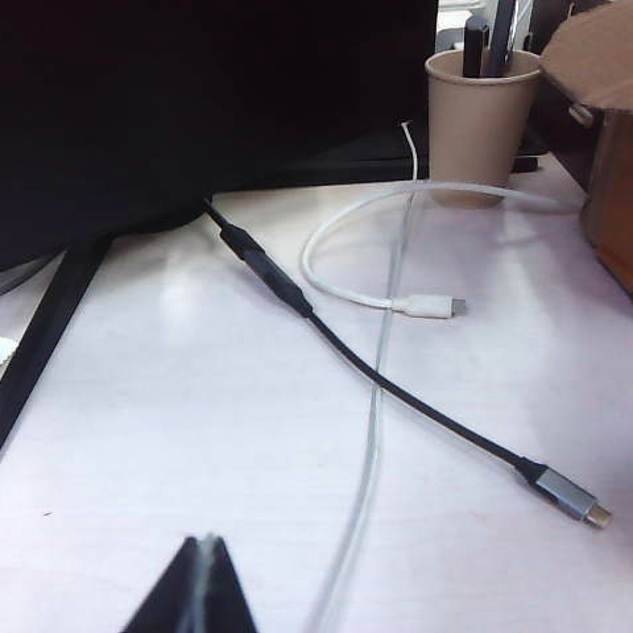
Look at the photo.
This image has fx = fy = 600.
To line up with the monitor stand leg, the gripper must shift left.
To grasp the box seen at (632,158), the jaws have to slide right.
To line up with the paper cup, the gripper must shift right.
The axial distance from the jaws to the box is 24.6cm.
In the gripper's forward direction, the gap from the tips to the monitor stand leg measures 18.6cm.
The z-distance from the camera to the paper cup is 38.9cm.
